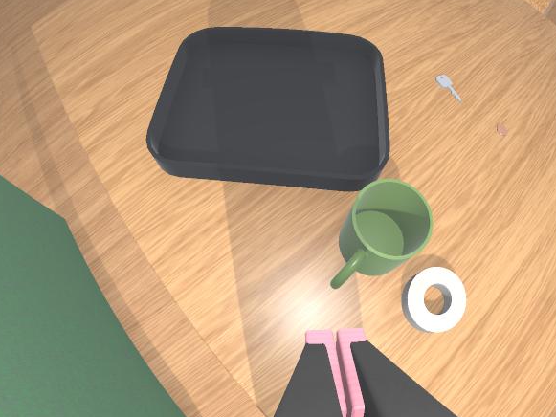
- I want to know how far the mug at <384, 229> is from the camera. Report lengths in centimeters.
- roughly 35.1 cm
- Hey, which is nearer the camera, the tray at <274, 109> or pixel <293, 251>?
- pixel <293, 251>
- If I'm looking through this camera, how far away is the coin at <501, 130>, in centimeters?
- roughly 39.9 cm
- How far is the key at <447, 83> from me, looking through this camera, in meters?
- roughly 0.426 m
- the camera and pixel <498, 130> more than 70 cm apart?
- no
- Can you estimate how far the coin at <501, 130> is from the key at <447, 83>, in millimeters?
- roughly 103 mm
